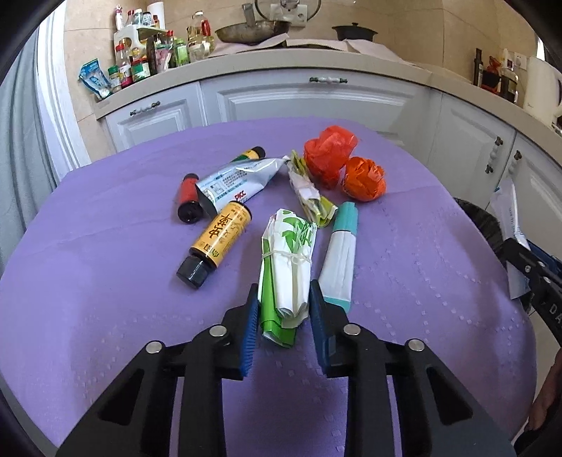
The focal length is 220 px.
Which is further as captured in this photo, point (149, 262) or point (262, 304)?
point (149, 262)

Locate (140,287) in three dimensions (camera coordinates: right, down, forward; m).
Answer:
(-0.110, 0.039, 0.135)

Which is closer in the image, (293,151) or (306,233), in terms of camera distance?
(306,233)

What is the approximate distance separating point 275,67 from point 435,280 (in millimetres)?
654

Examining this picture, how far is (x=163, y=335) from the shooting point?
0.11 meters

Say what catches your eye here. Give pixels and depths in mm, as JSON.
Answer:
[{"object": "red bottle", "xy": [188, 199], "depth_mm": 173}, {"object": "purple table", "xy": [105, 281], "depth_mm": 137}, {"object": "crumpled wrapper", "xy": [309, 192], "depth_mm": 182}, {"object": "yellow bottle", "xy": [220, 243], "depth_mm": 141}, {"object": "teal-capped white tube", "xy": [340, 253], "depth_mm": 141}, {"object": "silver tube", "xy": [239, 181], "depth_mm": 191}]

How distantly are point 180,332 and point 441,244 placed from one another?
0.21 metres

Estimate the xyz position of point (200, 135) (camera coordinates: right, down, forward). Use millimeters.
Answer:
(-159, -191, 355)

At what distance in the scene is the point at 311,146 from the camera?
0.17m

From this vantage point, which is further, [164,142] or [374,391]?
[164,142]

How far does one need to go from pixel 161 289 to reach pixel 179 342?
0.147ft

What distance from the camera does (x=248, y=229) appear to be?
17.4 cm

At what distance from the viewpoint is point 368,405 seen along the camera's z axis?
0.04 meters

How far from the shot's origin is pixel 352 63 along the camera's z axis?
471 mm

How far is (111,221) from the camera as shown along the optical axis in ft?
0.64

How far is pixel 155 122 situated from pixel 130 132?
113mm

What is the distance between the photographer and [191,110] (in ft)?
1.81

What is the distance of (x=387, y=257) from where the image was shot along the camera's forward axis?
14.6 centimetres
